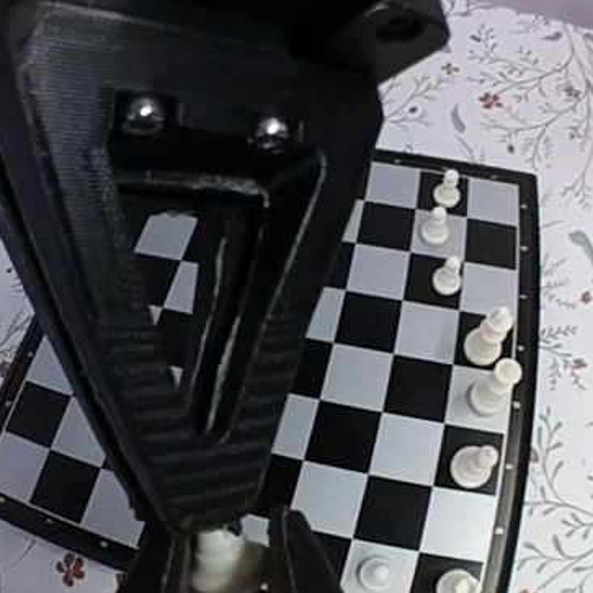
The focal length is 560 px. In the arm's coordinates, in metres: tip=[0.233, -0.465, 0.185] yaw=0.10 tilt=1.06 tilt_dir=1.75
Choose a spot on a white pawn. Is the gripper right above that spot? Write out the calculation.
White pawn: pixel (490, 391)
Going straight down, the gripper lands at: (229, 533)
Gap right in the picture ≈ 0.105 m
Gap up in the picture ≈ 0.071 m
Picture right, in the arm's axes = (cos(yaw), sin(yaw)) = (cos(0.10), sin(0.10)) = (0.995, 0.100)
Picture up, in the arm's axes = (-sin(yaw), cos(yaw)) = (-0.100, 0.995)
Move = gap right × picture right + gap up × picture up = 0.105 × (0.995, 0.100) + 0.071 × (-0.100, 0.995) = (0.097, 0.081) m
Goal = tip + move = (0.233, -0.465) + (0.097, 0.081) = (0.330, -0.384) m
Length of the move = √(0.097² + 0.081²) = 0.126 m
Lined up (within 0.02 m)? 0.126 ≥ 0.02, so no
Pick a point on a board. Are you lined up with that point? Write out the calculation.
Board: pixel (379, 415)
Going straight down, the gripper lands at: (229, 533)
Gap right in the picture ≈ 0.050 m
Gap up in the picture ≈ 0.069 m
Picture right, in the arm's axes = (cos(yaw), sin(yaw)) = (cos(0.10), sin(0.10)) = (0.995, 0.100)
Picture up, in the arm's axes = (-sin(yaw), cos(yaw)) = (-0.100, 0.995)
Move = gap right × picture right + gap up × picture up = 0.050 × (0.995, 0.100) + 0.069 × (-0.100, 0.995) = (0.043, 0.074) m
Goal = tip + move = (0.233, -0.465) + (0.043, 0.074) = (0.276, -0.391) m
Length of the move = √(0.043² + 0.074²) = 0.086 m
Lined up (within 0.02 m)? 0.086 ≥ 0.02, so no
